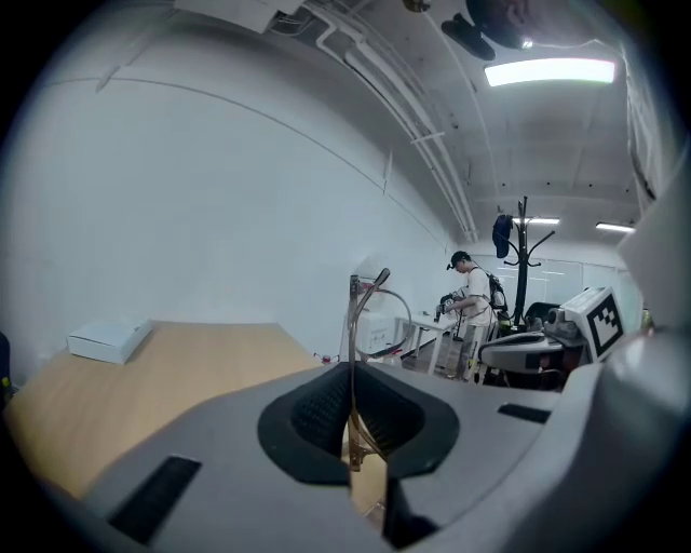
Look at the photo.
The range from the camera to the spot at (443, 325) is 171 centimeters.
From the viewpoint of this photo, the spot at (432, 319) is 199 centimeters away.
In camera coordinates, the spot at (215, 262) has a depth of 73 centimeters.
The straight-line distance between the spot at (443, 325) and the spot at (419, 160) is 265 centimeters.
In this image, the depth of the spot at (292, 254) is roughly 105 centimeters.
Compared with the spot at (434, 262), the spot at (447, 261) is farther from the lens by 68 centimeters.
Relative to the camera, the spot at (419, 160) sits at a depth of 231 centimeters.
The distance of the spot at (292, 254) from the spot at (434, 262) is about 271 centimeters.
